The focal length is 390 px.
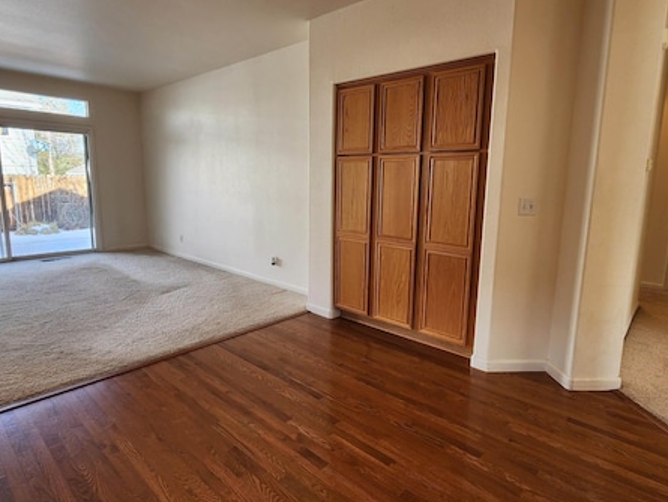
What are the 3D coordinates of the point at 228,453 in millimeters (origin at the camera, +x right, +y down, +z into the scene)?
(-515, 992, 1920)

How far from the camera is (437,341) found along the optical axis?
3128 millimetres

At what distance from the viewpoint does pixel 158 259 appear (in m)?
6.28

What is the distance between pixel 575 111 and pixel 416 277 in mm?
1579

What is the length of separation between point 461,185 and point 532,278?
0.81m

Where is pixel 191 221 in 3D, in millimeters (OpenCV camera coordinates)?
(-2282, -473, 6210)

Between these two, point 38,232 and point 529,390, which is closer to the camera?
point 529,390

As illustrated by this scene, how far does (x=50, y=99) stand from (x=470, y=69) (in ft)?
20.8

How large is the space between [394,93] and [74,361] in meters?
3.14

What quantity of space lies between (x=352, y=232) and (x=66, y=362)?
7.92 feet

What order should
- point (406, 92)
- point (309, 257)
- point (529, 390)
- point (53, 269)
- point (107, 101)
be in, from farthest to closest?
point (107, 101)
point (53, 269)
point (309, 257)
point (406, 92)
point (529, 390)

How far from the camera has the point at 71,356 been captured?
9.53ft

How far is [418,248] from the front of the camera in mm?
3102

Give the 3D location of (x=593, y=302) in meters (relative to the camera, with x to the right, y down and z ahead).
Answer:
(1.66, 0.33, 2.44)

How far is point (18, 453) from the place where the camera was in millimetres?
1916

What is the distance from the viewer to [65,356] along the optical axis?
9.52 feet

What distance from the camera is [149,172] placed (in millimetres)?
6968

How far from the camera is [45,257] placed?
6.14 metres

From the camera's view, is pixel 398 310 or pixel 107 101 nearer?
pixel 398 310

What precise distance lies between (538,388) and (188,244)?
5.45 meters

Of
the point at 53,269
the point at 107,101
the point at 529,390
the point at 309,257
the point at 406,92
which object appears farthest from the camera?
the point at 107,101

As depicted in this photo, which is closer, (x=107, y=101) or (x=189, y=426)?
(x=189, y=426)

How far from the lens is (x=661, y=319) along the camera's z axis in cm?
382
